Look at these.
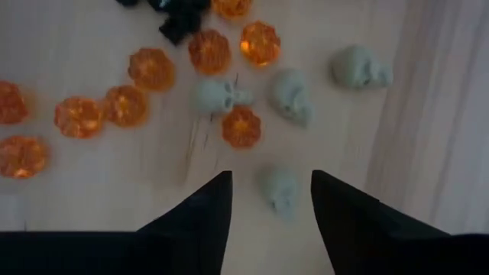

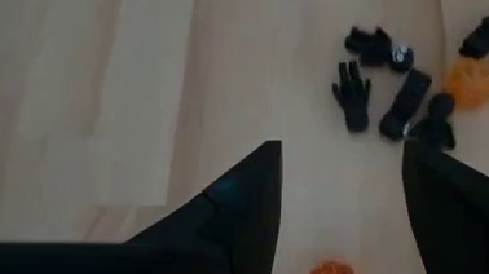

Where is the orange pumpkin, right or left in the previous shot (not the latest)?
left
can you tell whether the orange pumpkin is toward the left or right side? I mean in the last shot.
right
